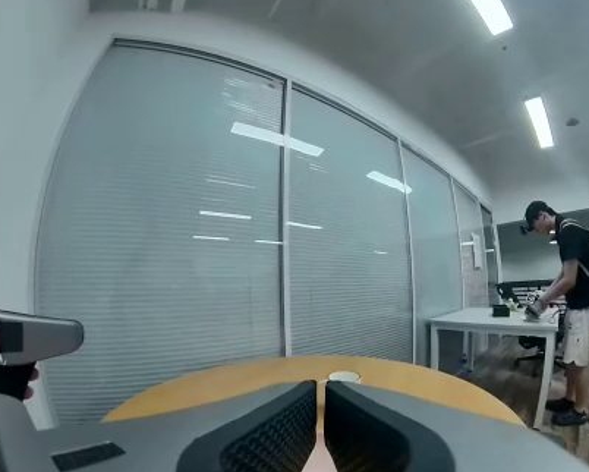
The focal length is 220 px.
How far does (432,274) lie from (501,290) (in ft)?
4.150

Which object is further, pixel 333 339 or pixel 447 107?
pixel 447 107

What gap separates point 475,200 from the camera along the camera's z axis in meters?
2.688

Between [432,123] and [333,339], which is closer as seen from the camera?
[333,339]

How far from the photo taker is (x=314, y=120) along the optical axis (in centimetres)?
137.5

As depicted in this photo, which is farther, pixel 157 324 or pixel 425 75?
pixel 425 75

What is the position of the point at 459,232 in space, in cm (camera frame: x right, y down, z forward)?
(188.6, -10.0, 214.7)

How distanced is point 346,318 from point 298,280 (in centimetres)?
38.4

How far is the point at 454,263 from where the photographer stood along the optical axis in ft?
6.448

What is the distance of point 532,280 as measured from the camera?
2.639 m

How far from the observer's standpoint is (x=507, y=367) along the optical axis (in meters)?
1.515

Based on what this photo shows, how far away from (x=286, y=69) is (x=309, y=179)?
33.09 inches

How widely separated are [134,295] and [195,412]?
917mm

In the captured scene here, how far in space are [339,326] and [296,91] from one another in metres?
1.489

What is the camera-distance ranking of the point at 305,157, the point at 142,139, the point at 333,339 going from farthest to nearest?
the point at 305,157
the point at 333,339
the point at 142,139

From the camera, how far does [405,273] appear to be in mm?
1504

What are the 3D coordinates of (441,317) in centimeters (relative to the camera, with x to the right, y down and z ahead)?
(128.0, 68.5, 157.5)

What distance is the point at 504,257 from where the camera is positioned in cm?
317.9

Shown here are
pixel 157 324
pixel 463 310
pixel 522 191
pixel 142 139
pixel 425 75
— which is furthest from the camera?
pixel 522 191

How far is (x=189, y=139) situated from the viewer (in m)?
0.988

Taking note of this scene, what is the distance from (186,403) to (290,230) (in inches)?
33.87

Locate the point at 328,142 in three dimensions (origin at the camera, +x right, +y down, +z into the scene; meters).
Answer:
(0.210, -0.607, 1.395)

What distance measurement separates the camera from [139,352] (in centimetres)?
71.1
